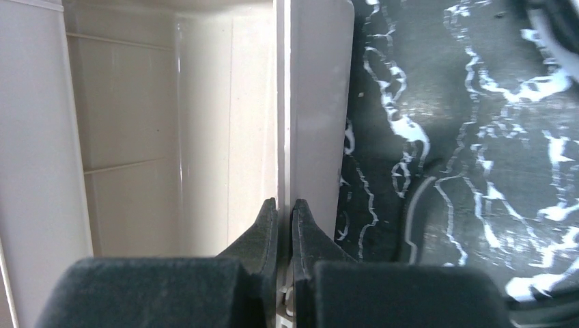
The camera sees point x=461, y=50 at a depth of 8 inches.
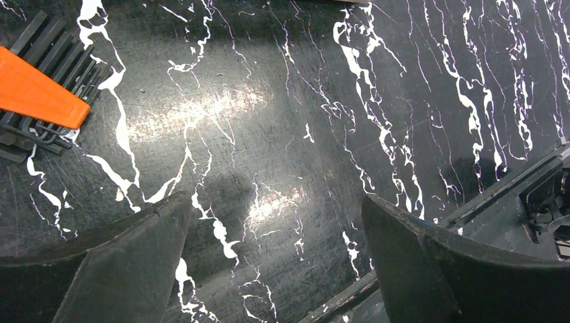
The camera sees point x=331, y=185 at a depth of 9 inches.
